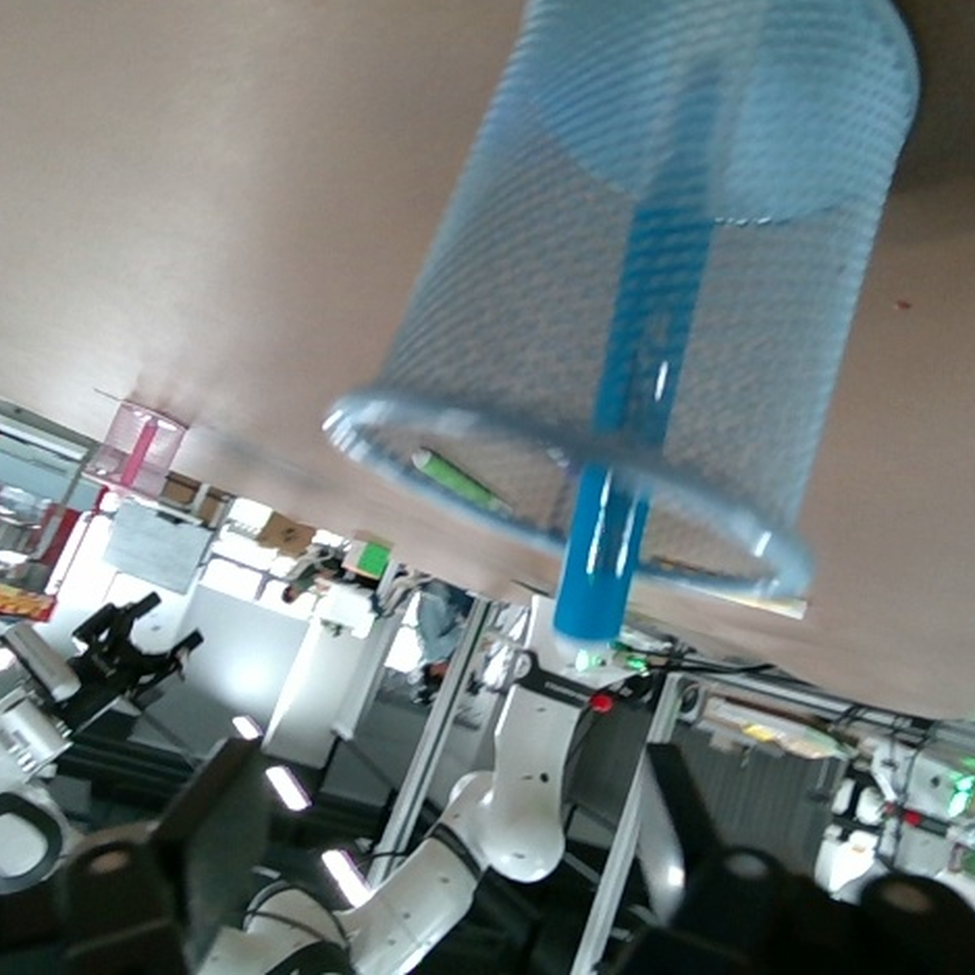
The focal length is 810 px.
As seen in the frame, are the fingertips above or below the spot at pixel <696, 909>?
The fingertips appear above the spot at pixel <696, 909> in the frame.
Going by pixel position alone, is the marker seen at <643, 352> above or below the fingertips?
The marker seen at <643, 352> appears above the fingertips in the image.
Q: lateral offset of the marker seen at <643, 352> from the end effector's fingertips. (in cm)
2.8 cm to the right, roughly.
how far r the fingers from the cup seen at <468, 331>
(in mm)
Around 95 mm, I'd say.
